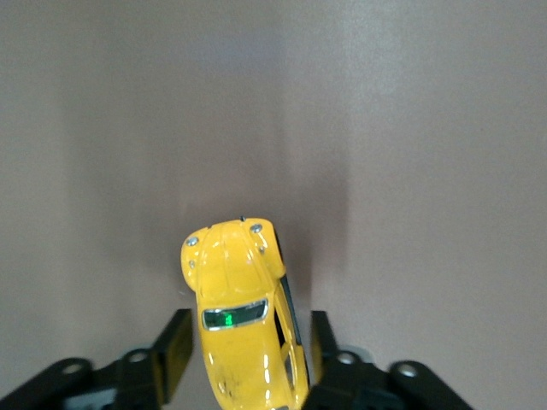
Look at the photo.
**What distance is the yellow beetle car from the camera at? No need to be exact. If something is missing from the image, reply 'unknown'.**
about 141 mm

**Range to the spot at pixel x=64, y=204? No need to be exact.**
about 177 mm

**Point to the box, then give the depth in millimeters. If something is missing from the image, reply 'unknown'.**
unknown

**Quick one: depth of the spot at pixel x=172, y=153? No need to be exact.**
about 172 mm

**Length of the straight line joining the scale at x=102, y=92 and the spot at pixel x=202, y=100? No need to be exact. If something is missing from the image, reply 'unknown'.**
unknown

